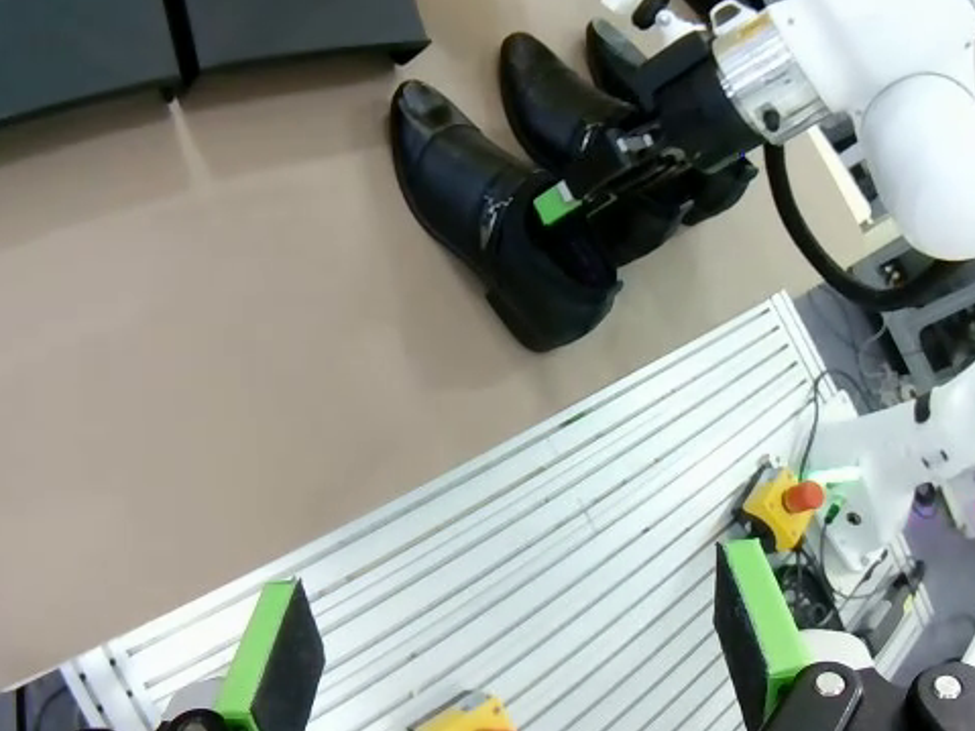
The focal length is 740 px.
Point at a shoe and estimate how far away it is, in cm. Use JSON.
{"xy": [548, 279], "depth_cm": 57.9}
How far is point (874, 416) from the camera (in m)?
0.910
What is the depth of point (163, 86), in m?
0.485
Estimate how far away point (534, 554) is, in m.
0.733
